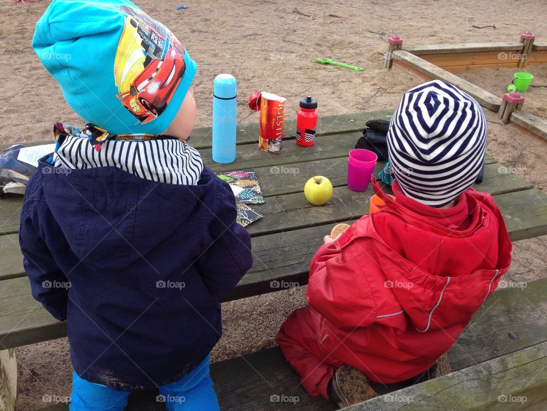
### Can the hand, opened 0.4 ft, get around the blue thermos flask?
Yes

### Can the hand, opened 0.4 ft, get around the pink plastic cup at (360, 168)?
Yes

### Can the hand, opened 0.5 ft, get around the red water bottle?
Yes

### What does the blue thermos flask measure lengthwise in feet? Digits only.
0.8

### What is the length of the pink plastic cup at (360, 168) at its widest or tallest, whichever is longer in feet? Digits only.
0.4

